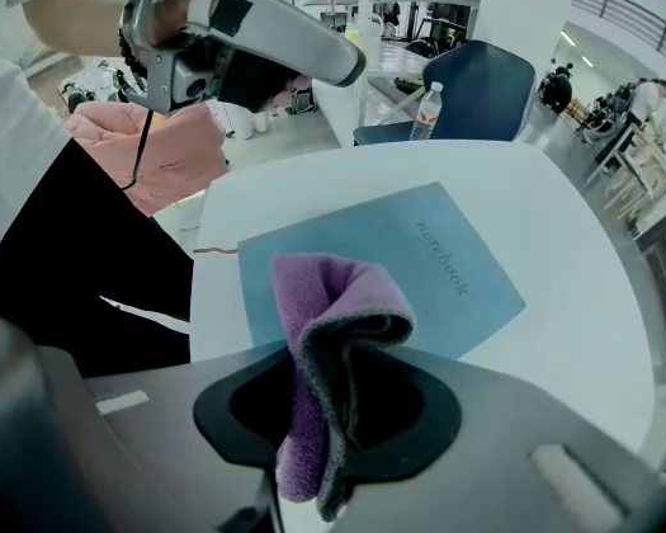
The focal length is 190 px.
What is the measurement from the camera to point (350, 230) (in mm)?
161

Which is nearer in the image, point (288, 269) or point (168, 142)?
point (288, 269)

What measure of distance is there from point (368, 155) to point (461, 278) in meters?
0.170

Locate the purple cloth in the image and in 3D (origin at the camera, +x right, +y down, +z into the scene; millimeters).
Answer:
(327, 331), at (-2, 32, 92)

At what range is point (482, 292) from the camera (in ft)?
0.462

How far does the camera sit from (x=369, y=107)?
1159 millimetres

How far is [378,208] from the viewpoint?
170mm

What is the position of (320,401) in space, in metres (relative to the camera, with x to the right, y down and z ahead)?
(-0.006, 0.069, 0.089)

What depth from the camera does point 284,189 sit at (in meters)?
0.184

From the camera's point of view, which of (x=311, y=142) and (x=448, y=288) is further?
(x=311, y=142)

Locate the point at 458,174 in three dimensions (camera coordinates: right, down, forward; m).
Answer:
(0.157, -0.110, 0.195)

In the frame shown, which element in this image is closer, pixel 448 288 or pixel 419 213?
pixel 448 288

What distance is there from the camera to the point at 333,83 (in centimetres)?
7.2

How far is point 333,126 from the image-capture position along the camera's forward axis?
1102mm

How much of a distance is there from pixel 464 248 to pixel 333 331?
0.145 m

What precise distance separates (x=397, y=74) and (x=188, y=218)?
135.3 centimetres

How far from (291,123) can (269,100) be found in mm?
1720

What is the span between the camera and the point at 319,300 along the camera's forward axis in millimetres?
107
